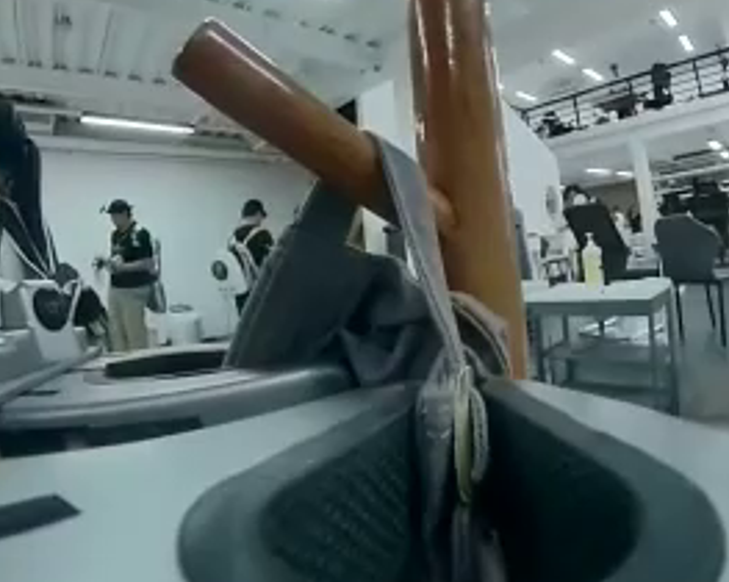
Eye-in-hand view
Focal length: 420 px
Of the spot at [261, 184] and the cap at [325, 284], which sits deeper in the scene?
The spot at [261, 184] is the more distant one.
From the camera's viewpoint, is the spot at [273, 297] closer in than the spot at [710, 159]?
yes
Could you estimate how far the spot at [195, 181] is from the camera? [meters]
Close to 4.63 m.
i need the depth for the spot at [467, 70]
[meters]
Maybe 0.12 m.
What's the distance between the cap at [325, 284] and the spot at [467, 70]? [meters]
Estimated: 0.09 m.
